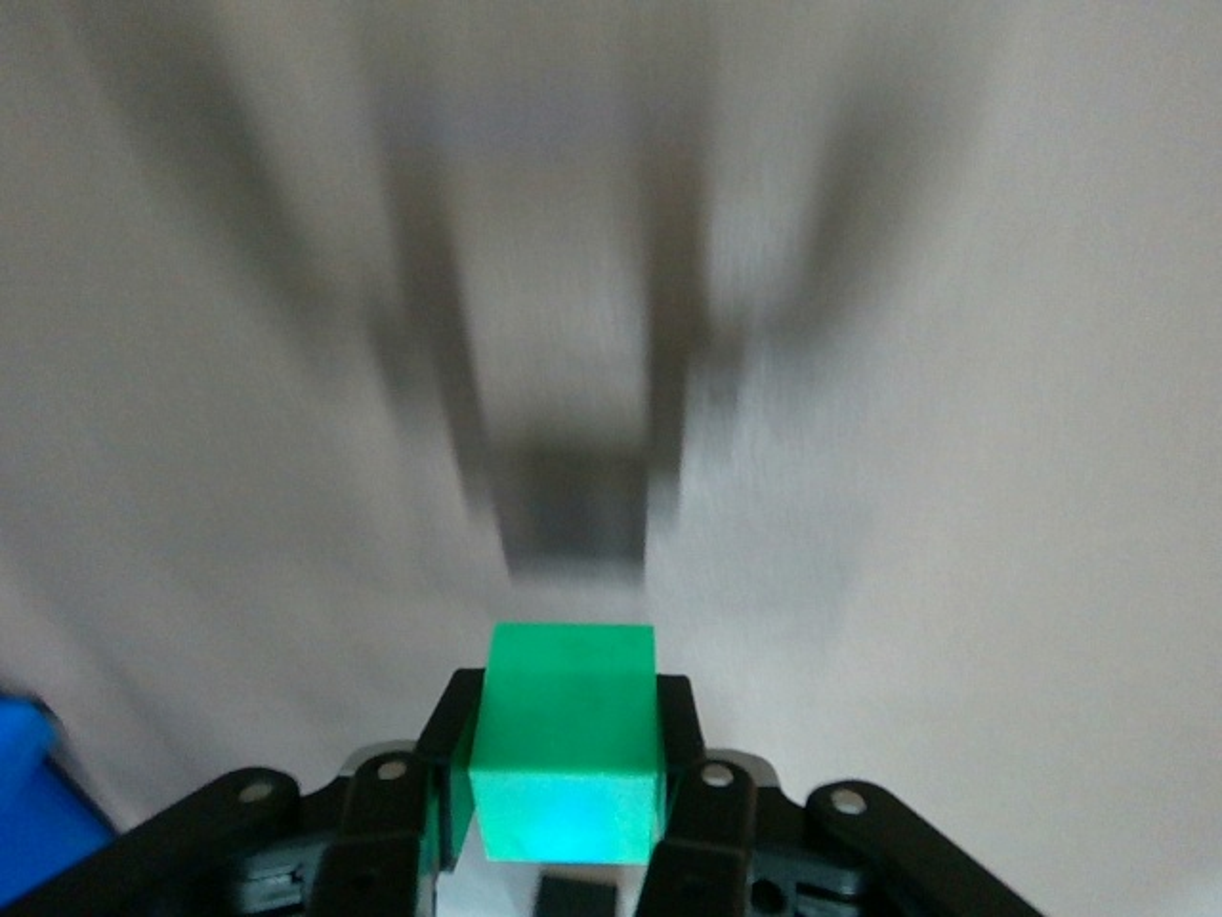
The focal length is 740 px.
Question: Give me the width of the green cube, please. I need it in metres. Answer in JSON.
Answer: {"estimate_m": 0.032}

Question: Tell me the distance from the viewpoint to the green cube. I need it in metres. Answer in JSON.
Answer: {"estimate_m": 0.126}

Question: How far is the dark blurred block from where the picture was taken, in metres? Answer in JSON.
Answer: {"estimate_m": 0.177}

